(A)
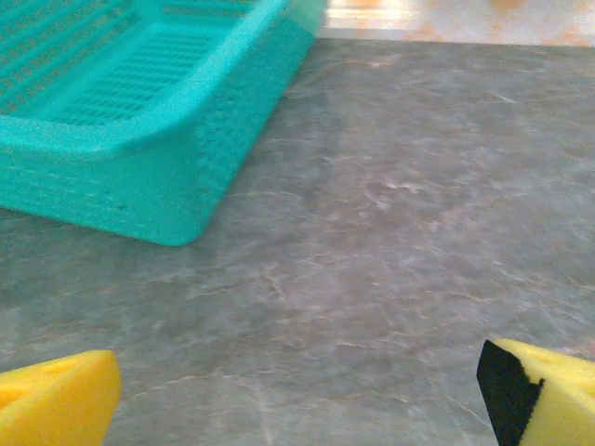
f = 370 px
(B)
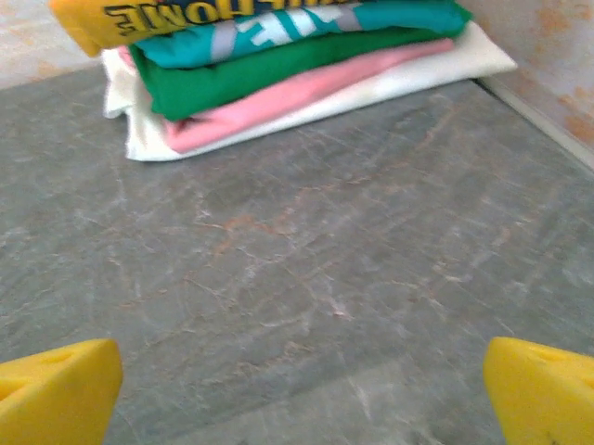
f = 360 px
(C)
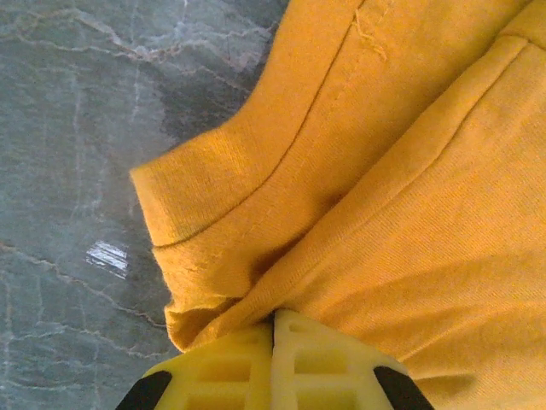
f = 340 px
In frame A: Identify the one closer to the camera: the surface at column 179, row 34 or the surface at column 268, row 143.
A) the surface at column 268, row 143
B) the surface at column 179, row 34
A
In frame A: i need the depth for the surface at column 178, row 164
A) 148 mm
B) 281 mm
A
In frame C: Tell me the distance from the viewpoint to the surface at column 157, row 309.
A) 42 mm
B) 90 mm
B
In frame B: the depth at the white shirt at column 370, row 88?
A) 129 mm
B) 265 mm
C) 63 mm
B
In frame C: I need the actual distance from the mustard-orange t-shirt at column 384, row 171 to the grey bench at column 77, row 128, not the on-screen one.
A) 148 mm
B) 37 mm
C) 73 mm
C
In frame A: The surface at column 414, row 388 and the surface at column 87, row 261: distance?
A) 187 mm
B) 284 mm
A
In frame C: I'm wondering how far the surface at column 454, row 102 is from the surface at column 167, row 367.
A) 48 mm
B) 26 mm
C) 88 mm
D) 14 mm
C
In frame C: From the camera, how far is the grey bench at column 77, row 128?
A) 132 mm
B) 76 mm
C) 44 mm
B
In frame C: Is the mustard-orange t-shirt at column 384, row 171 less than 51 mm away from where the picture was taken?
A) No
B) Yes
A
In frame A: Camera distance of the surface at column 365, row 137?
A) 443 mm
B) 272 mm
B
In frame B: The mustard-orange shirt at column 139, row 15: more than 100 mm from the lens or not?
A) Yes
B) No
A
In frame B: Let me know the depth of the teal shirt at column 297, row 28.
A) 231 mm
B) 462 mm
A
